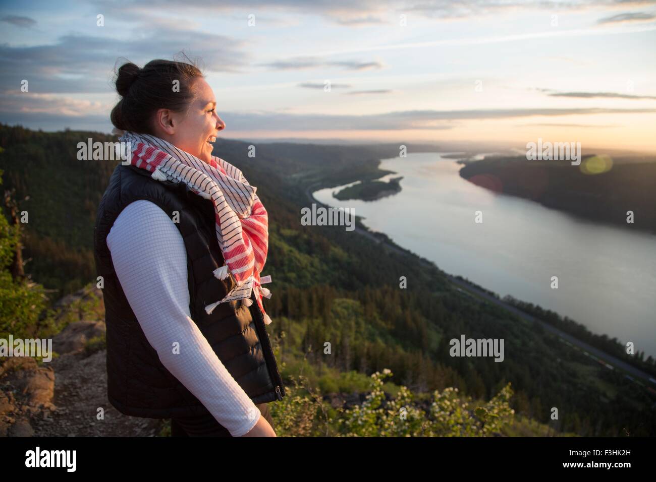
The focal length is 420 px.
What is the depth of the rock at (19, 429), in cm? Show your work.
Edge pixels: (8, 430), (34, 430)
Physical size: about 20.0 cm
Size in pixels = 34 - 8 = 26 px
Depth = focal length * physical size / size in pixels = 420 * 20.0 / 26 = 323.1 cm
